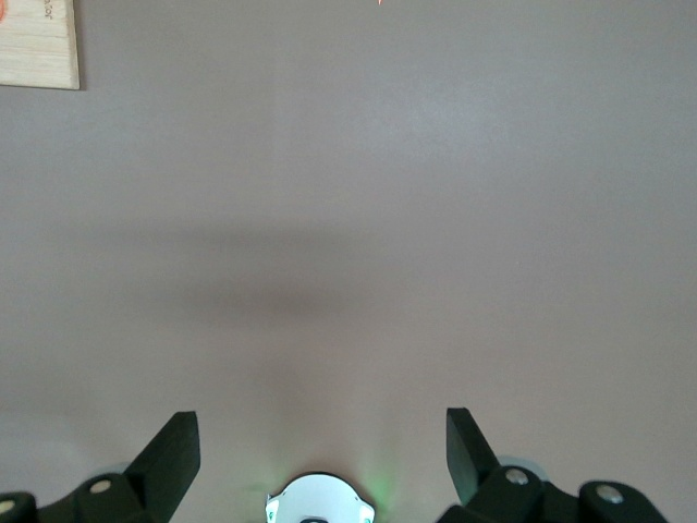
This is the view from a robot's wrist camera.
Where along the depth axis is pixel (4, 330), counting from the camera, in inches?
Close to 27.2 inches.
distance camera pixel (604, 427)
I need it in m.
0.687 meters.
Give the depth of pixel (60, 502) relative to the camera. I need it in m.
0.107 meters from the camera.
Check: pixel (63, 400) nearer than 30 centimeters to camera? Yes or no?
no
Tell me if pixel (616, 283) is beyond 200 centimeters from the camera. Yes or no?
no
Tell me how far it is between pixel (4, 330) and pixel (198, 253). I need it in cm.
Roughly 36.4 centimeters in a straight line.
